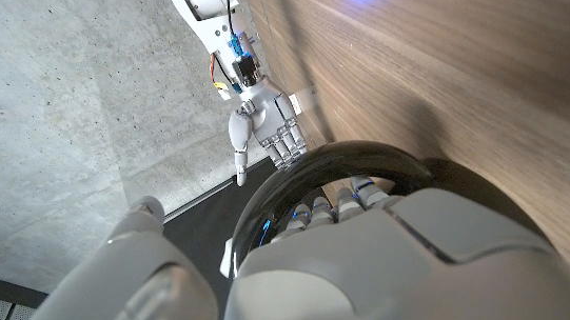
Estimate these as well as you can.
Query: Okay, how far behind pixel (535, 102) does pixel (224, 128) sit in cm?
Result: 90.0
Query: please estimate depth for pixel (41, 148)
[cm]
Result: 81.0
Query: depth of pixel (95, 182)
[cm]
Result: 95.5
